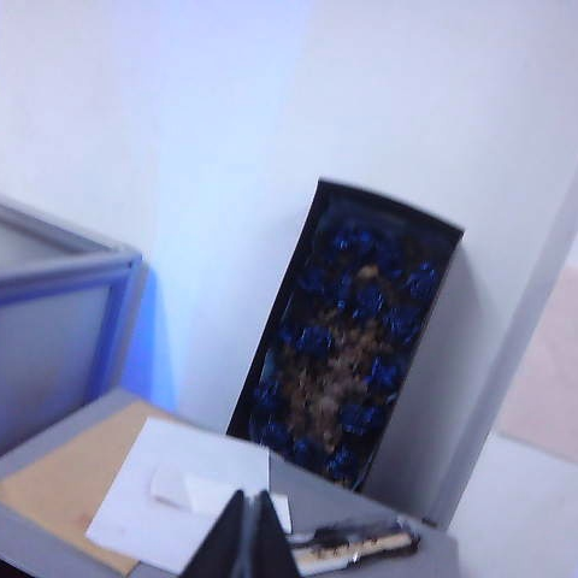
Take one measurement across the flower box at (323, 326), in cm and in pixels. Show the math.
Real size ≈ 21.1 cm
Edge pixels: (273, 307), (411, 360)
Size in pixels = √((411 − 273)² + (360 − 307)²) = 148 px
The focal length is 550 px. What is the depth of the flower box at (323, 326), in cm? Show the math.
Distance from the camera = focal length × real size ÷ size in pixels = 550 × 21.1 ÷ 148 = 78.4 cm
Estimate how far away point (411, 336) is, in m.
0.76
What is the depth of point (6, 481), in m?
0.48
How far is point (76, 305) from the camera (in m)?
0.84
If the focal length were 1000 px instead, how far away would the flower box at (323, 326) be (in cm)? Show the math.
Distance from the camera = focal length × real size ÷ size in pixels = 1000 × 21.1 ÷ 148 = 142.6 cm
